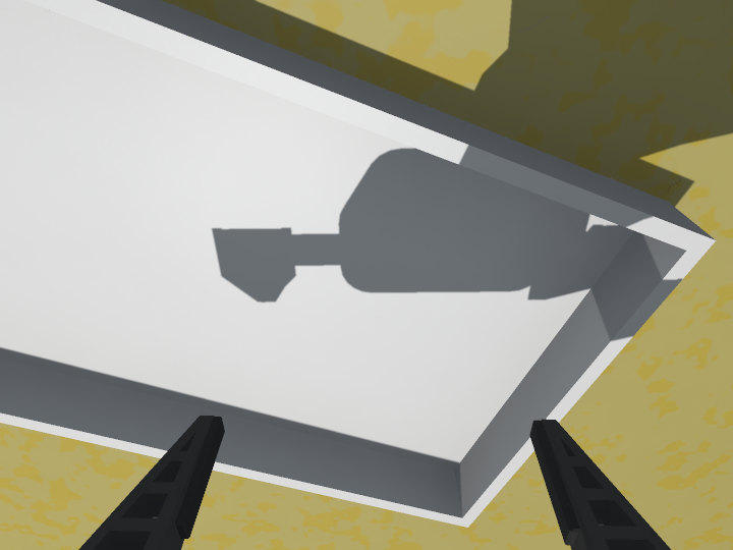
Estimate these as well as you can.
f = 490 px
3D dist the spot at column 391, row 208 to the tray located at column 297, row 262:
1.5 in
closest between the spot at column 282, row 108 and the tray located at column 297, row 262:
the spot at column 282, row 108
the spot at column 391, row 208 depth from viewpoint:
6.4 in
